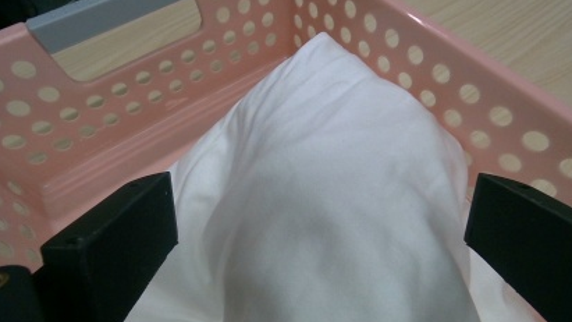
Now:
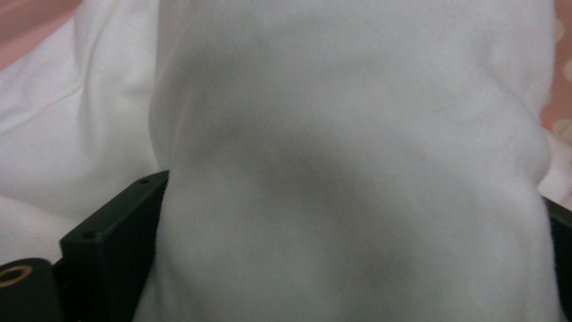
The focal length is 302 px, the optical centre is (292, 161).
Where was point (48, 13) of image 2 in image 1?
[154, 155]
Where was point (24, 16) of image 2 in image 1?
[141, 158]
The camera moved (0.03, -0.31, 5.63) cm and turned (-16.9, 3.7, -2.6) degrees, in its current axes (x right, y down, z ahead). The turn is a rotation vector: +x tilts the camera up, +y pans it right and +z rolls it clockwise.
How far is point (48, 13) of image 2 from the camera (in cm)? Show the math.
Match in image 1: (154, 155)
Lens distortion: small
Without the rotation = (154, 155) rotated by (16.9, -3.7, 2.6) degrees = (124, 53)
Disparity in x = 124 − 48 = 76 px
Pixels from centre = 124 − 292 = -168 px
Depth = (focal length × move right − pixels from centre × move ahead) / disparity = (302 × 0.03 − (-168) × 5.63) / 76 = (9.06 − (-945.84)) / 76 = 954.9 / 76 = 12.6 cm
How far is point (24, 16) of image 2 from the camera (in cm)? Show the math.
Match in image 1: (141, 158)
Lens distortion: small
Without the rotation = (141, 158) rotated by (16.9, -3.7, 2.6) degrees = (109, 56)
Disparity in x = 109 − 24 = 85 px
Pixels from centre = 109 − 292 = -183 px
Depth = (focal length × move right − pixels from centre × move ahead) / disparity = (302 × 0.03 − (-183) × 5.63) / 85 = (9.06 − (-1030.29)) / 85 = 1039.35 / 85 = 12.2 cm
